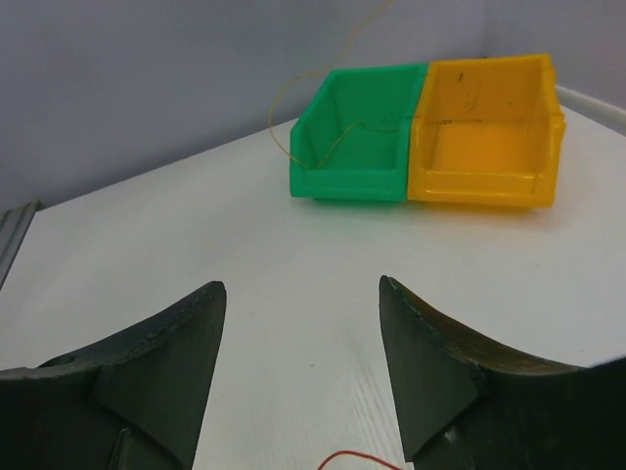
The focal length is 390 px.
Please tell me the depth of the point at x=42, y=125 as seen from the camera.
approx. 526 millimetres
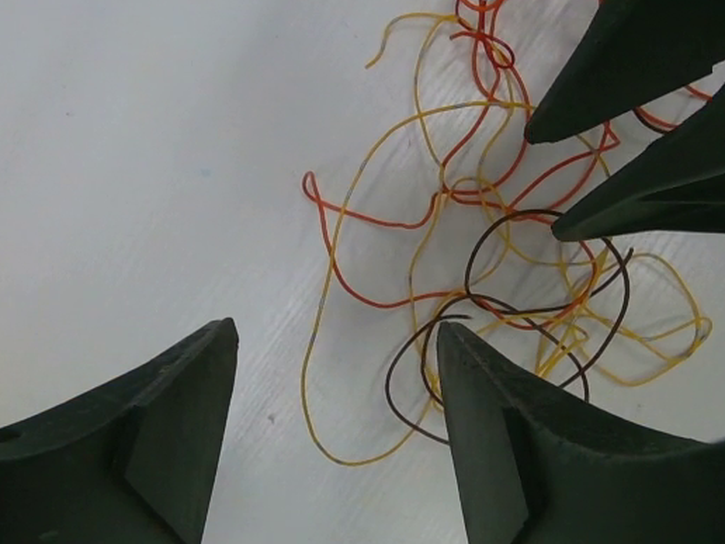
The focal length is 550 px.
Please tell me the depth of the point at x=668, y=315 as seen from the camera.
approx. 256 millimetres
